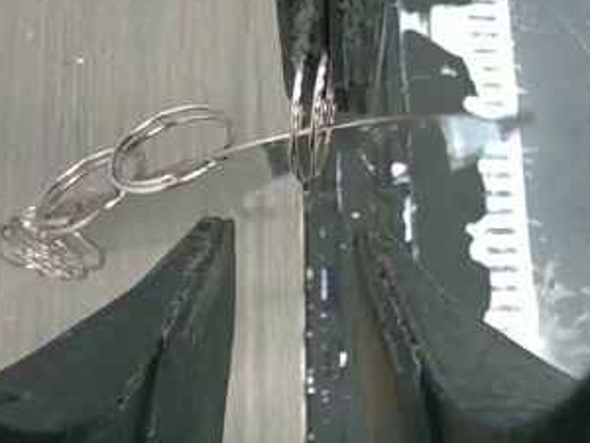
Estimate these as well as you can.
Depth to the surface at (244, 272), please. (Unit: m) About 0.467m from the camera.
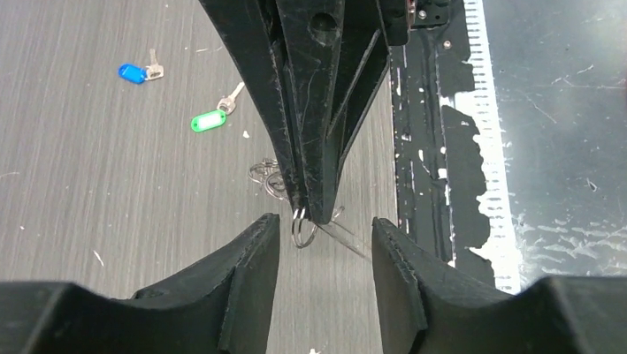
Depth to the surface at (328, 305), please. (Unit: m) About 0.431m from the camera.
